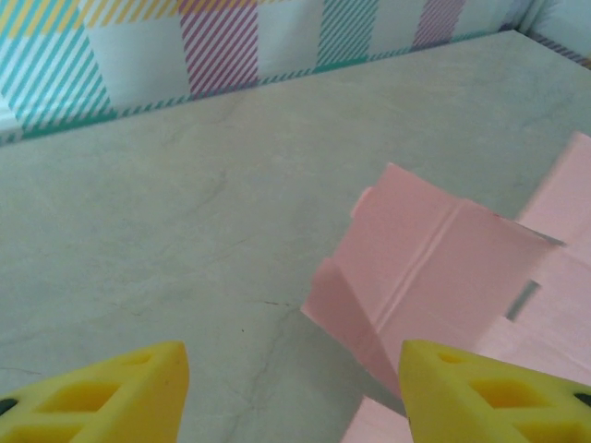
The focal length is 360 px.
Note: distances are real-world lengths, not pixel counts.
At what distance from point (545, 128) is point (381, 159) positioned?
0.734 ft

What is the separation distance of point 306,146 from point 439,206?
0.707 feet

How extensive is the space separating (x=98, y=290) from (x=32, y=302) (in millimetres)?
42

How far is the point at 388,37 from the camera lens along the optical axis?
1.695ft

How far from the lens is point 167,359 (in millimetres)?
80

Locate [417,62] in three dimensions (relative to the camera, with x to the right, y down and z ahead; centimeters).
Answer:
(17.9, -22.5, 50.5)

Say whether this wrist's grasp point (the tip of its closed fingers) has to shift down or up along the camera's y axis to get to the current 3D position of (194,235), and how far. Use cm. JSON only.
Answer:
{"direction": "up", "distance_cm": 2.5}

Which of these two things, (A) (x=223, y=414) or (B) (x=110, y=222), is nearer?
(A) (x=223, y=414)

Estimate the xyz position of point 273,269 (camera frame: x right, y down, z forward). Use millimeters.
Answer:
(-12, 36, 275)

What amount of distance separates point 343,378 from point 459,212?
0.421 ft

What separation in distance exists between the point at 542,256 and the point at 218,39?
0.376 metres

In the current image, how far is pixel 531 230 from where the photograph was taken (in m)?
0.150

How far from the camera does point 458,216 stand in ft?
0.554

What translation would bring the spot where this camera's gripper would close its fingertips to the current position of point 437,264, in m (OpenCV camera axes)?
(0.069, -0.015, 0.079)

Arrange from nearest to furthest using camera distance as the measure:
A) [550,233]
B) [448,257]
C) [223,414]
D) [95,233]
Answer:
[550,233] → [448,257] → [223,414] → [95,233]

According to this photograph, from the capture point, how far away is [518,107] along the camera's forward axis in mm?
452

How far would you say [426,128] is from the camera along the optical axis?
1.334 feet

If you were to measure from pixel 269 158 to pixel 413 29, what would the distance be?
0.348 m

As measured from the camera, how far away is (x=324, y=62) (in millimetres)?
490

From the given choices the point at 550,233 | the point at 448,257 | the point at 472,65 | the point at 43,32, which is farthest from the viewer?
the point at 472,65

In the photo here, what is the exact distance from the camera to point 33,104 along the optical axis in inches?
13.75

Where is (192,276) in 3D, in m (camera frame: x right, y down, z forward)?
(-0.072, 0.039, 0.266)

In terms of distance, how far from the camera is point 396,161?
1.202 feet

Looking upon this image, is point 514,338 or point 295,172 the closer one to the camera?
point 514,338

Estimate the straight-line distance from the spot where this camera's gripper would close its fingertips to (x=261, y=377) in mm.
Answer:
148

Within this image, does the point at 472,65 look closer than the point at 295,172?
No

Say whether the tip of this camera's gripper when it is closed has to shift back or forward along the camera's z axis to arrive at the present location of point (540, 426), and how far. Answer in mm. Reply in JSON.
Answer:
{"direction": "back", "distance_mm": 35}
